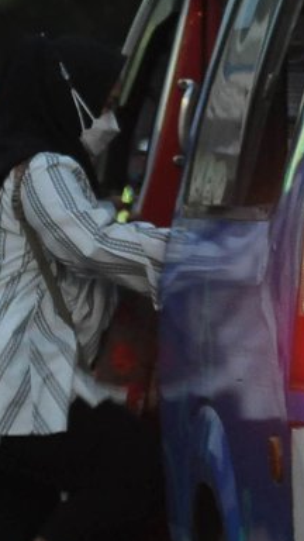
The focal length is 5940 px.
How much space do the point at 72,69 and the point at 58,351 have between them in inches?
27.3

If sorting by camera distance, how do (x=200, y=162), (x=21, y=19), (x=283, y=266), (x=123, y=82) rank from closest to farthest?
(x=283, y=266) → (x=200, y=162) → (x=123, y=82) → (x=21, y=19)

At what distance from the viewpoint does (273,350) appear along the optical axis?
36.0ft

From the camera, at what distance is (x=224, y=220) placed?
12.1 meters

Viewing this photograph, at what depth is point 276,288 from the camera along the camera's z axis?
434 inches

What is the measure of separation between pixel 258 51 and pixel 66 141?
1.22 metres

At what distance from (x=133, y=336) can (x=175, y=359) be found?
1177mm

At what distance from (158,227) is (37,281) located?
589 millimetres

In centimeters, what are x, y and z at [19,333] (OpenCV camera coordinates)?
(-30, 14, 1324)

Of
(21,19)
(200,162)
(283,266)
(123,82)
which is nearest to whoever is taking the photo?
(283,266)

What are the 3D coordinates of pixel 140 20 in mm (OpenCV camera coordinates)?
(-32, -676, 16079)

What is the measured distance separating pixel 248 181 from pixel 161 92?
3.33m

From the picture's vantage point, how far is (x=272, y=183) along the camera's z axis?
1177cm

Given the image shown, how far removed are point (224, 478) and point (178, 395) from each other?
98 cm

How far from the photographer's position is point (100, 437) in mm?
13156

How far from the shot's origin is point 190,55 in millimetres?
14922

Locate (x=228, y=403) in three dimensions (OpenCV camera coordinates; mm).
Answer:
(152, 263, 11742)

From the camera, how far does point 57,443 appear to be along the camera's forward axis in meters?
13.1

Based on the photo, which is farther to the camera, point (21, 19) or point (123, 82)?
point (21, 19)

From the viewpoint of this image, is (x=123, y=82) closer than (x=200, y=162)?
No

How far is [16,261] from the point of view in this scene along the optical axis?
13384 millimetres

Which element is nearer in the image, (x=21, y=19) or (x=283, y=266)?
(x=283, y=266)

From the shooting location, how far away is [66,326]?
1330 cm
